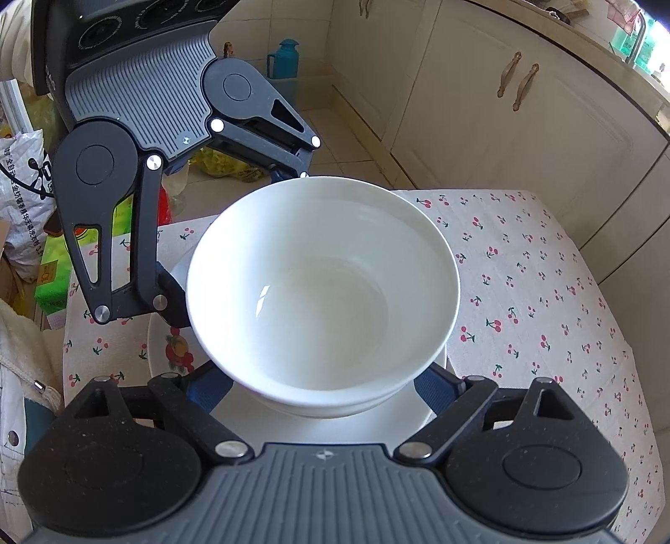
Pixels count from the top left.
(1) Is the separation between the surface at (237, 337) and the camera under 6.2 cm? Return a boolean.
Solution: False
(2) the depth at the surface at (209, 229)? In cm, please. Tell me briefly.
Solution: Close to 12.3 cm.
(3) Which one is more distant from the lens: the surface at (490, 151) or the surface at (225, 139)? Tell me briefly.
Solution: The surface at (490, 151), I'd say.
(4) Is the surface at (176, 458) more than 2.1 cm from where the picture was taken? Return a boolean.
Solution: True
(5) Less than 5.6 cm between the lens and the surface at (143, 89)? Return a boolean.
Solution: False
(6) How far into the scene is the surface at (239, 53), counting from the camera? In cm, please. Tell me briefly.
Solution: 122.2 cm.
